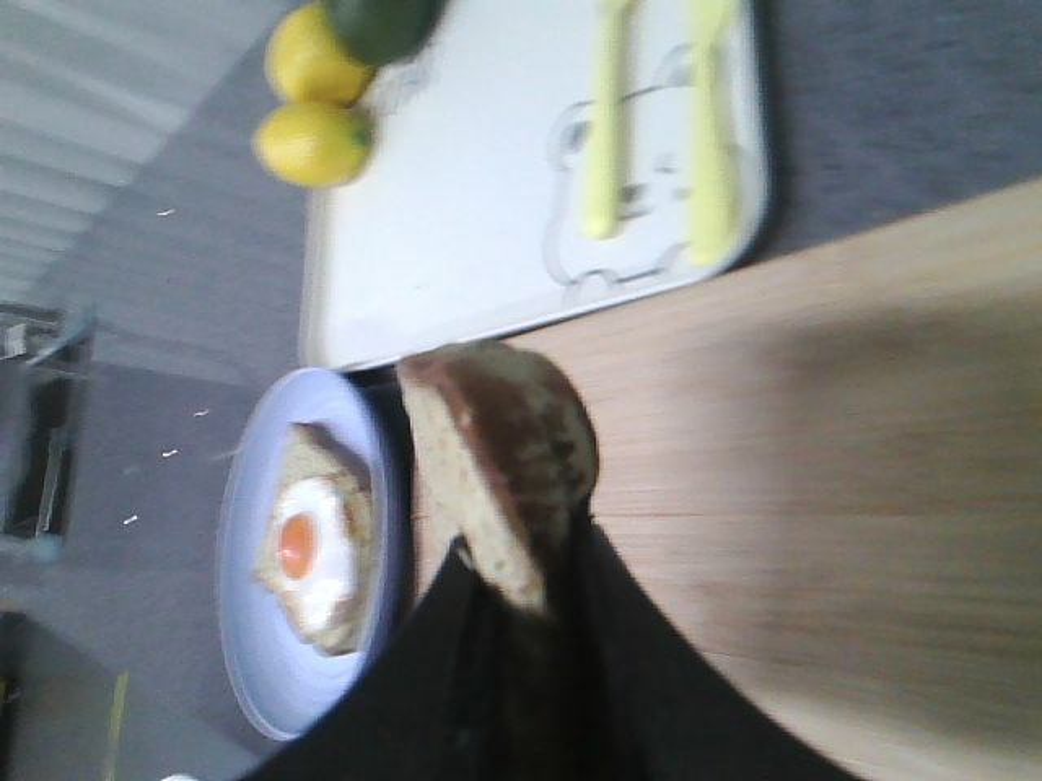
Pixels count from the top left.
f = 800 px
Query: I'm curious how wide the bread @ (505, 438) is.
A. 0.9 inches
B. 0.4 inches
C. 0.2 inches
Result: A
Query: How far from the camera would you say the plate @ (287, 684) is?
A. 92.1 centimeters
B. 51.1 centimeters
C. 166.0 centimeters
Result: B
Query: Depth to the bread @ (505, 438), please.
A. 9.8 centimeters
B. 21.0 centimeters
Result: A
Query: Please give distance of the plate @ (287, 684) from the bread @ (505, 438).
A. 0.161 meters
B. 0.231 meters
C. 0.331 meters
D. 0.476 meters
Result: D
